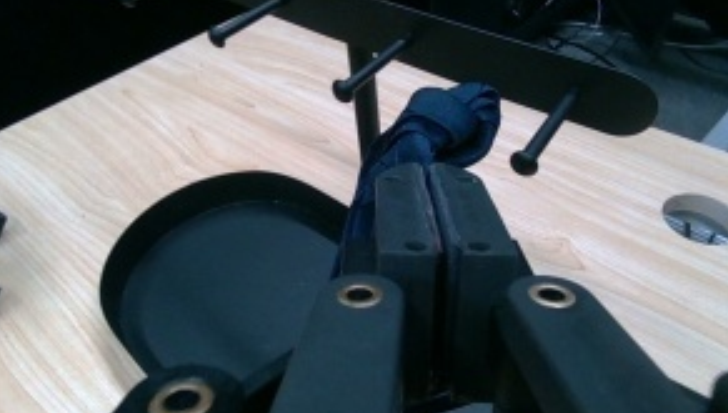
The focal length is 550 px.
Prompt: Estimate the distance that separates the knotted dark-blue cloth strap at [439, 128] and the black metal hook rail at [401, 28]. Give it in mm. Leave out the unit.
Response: 79

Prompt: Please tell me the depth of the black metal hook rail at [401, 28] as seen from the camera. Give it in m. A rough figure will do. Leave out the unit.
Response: 0.21

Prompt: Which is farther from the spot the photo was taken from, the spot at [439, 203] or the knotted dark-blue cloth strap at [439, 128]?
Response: knotted dark-blue cloth strap at [439, 128]

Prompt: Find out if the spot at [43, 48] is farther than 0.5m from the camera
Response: yes

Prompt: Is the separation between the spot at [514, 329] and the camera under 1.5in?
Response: no

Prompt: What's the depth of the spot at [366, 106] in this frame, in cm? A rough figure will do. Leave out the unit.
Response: 26

